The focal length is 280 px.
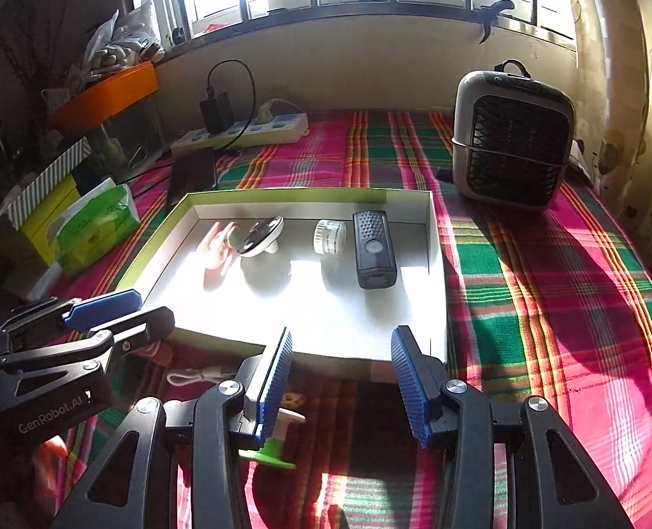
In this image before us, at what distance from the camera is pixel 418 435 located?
0.070m

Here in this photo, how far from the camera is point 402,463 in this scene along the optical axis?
12.0 centimetres

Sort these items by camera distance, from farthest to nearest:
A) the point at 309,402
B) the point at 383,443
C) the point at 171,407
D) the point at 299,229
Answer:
the point at 299,229 > the point at 309,402 > the point at 383,443 > the point at 171,407

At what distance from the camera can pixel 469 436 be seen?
5.5cm

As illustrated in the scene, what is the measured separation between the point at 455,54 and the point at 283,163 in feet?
1.222

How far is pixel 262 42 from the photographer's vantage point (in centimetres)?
40.3

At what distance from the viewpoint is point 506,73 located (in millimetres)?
165

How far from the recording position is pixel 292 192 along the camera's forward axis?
0.243 meters

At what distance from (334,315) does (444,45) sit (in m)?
0.491

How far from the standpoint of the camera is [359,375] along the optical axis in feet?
0.481

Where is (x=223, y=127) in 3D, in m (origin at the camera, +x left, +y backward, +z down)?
(0.178, -0.423, -0.233)

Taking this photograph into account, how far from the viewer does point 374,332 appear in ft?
0.582

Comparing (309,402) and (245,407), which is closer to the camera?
(245,407)

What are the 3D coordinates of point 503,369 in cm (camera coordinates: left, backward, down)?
(-11.1, -14.4, 6.7)

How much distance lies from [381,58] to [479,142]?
0.327 meters

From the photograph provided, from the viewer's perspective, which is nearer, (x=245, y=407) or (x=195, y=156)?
(x=245, y=407)

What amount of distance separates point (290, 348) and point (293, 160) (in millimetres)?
296
